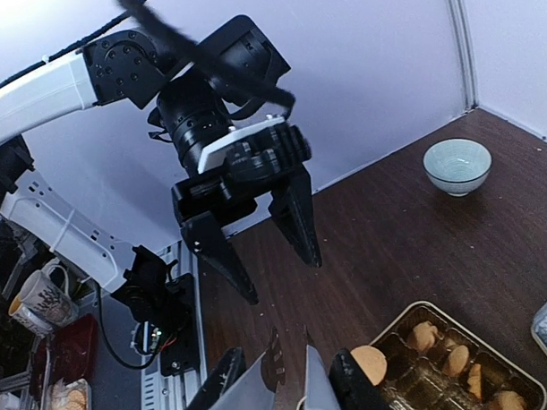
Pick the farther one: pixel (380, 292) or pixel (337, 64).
Pixel (337, 64).

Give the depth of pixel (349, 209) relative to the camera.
About 513 mm.

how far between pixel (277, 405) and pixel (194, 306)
About 232 mm.

